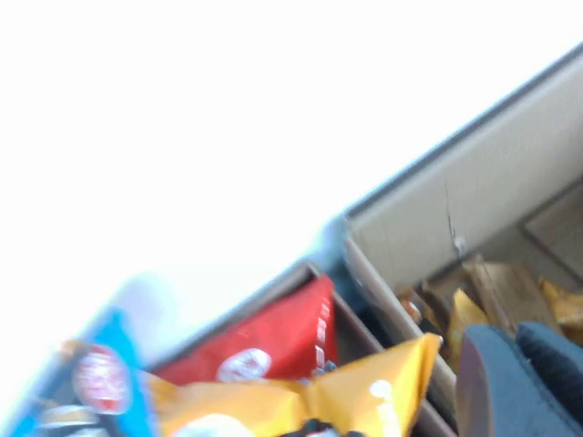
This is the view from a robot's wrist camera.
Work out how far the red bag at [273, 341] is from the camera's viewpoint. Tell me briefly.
0.40 m.
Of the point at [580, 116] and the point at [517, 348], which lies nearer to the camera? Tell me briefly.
I'd say the point at [517, 348].
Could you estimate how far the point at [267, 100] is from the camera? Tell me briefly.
That's 0.30 m.
